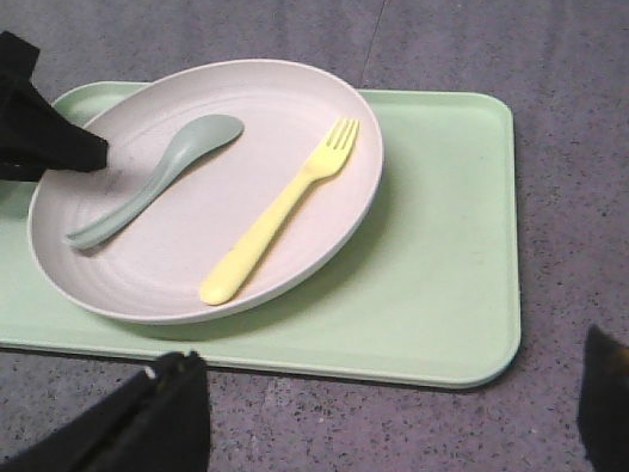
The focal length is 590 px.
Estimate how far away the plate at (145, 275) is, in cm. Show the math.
Real size ≈ 22.8 cm
Opposite edges: (43, 271), (374, 113)
Size in pixels = √((374 - 43)² + (271 - 113)²) = 367 px
Distance from the camera = focal length · real size / size in pixels = 590 · 22.8 / 367 = 36.7 cm
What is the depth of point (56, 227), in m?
0.370
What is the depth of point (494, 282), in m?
0.344
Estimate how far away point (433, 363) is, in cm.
30.7
